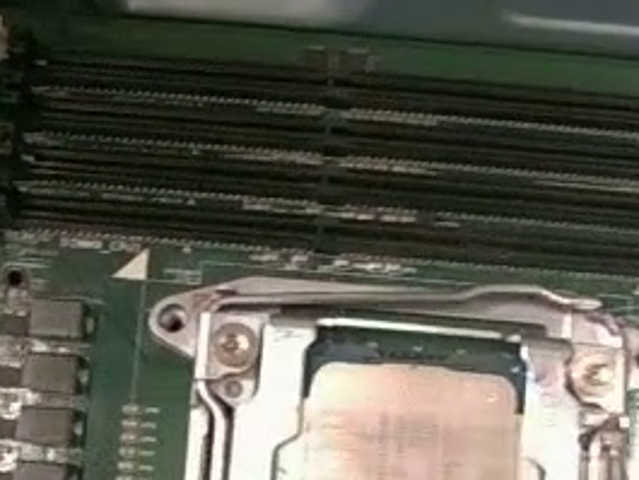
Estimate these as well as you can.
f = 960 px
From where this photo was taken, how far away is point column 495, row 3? In camera coordinates, point column 495, row 3 has a depth of 7.8 in.
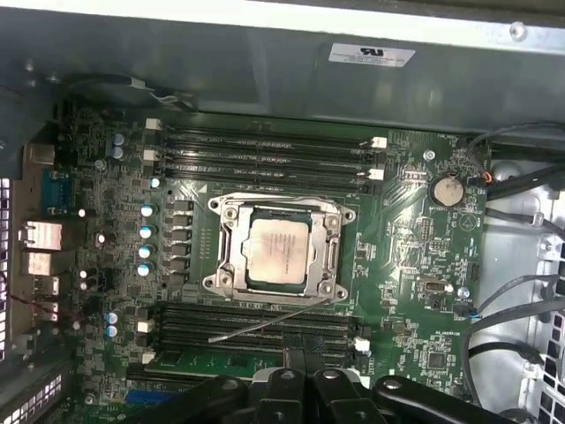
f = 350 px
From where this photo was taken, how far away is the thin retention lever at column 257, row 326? In camera coordinates, the thin retention lever at column 257, row 326 has a depth of 9.9 in.
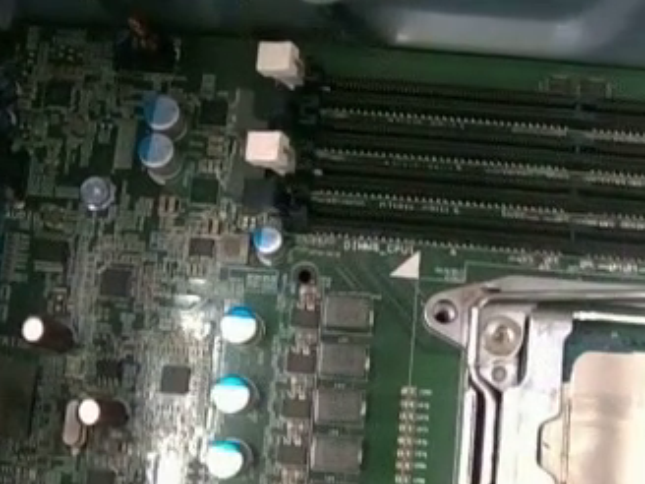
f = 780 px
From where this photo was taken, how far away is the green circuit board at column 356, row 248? In camera coordinates, the green circuit board at column 356, row 248 has a depth of 7.2 in.
